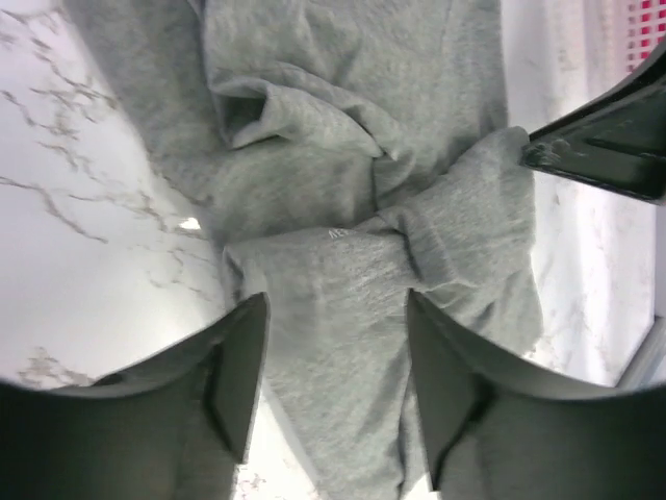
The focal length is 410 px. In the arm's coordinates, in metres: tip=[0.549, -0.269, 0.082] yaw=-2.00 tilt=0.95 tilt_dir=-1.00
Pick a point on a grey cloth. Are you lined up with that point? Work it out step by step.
Grey cloth: at (336, 140)
Spot straight below the gripper: (290, 288)
Gap right in the image ≈ 0.023 m
Gap up in the image ≈ 0.063 m
Image right, in the arm's axes = (cos(yaw), sin(yaw)) = (cos(-2.00), sin(-2.00)) = (-0.416, -0.909)
Image up, in the arm's axes = (-sin(yaw), cos(yaw)) = (0.909, -0.416)
Move = gap right × image right + gap up × image up = 0.023 × (-0.416, -0.909) + 0.063 × (0.909, -0.416) = (0.048, -0.047) m
New position = tip + move = (0.549, -0.269) + (0.048, -0.047) = (0.597, -0.316) m
Distance to move = √(0.048² + (-0.047)²) = 0.067 m
Lined up (within 0.02 m)? 0.067 ≥ 0.02, so no
